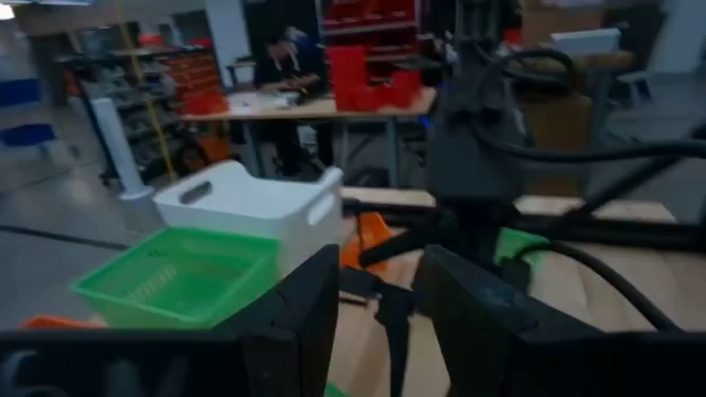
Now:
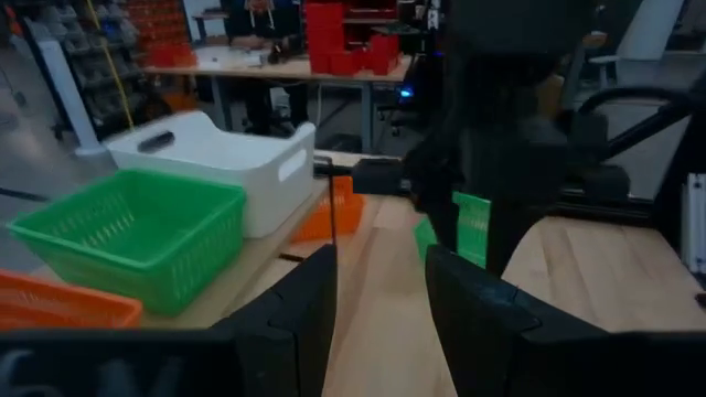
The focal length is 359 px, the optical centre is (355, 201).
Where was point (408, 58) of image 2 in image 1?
[430, 91]
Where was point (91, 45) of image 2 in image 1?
[135, 99]
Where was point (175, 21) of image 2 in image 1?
[210, 71]
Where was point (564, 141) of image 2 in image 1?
moved
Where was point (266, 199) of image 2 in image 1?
[298, 243]
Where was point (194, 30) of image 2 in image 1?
[226, 78]
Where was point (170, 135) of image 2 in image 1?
[208, 184]
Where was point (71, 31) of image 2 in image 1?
[119, 88]
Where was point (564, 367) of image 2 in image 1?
on the gripper
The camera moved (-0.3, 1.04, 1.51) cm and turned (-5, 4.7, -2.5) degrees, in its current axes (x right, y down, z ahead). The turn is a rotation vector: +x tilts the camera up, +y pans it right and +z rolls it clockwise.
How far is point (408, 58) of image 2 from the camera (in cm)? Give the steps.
Match in image 1: (430, 91)
Lens distortion: small
With the camera's turn undone = (430, 91) rotated by (5, -4.7, 2.5) degrees = (407, 60)
Parallax in y = 60 − 58 = 2 px, too small to triangulate
Depth by eye ≈ 267.3 cm
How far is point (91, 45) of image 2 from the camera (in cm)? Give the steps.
Match in image 1: (135, 99)
Lens distortion: small
With the camera's turn undone = (135, 99) rotated by (5, -4.7, 2.5) degrees = (90, 46)
Parallax in x = 90 − 91 = -1 px, too small to triangulate
Depth by eye ≈ 348.0 cm
